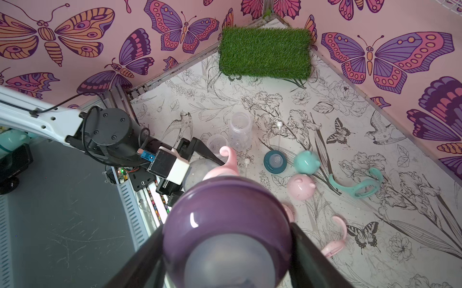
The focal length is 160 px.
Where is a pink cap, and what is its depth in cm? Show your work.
Location: (299, 186)
Opposite edges: (289, 193), (313, 181)
Apparent size = sqrt((313 - 289)**2 + (193 - 181)**2) = 27 px
Physical size ~ 7.0 cm
Depth = focal length * physical size / apparent size = 160 * 7.0 / 27 = 41.5 cm
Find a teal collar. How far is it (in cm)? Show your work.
Location: (275, 161)
Opposite edges: (266, 169), (283, 154)
Apparent size = sqrt((283 - 266)**2 + (169 - 154)**2) = 23 px
Physical size ~ 6.4 cm
Depth = focal length * physical size / apparent size = 160 * 6.4 / 23 = 44.5 cm
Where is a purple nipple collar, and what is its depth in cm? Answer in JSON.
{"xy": [225, 207], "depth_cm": 7.0}
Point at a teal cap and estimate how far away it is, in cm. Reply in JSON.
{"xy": [306, 162], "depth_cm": 45.6}
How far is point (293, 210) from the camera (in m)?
0.459
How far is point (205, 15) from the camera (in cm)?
64.0
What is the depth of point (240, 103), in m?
0.590
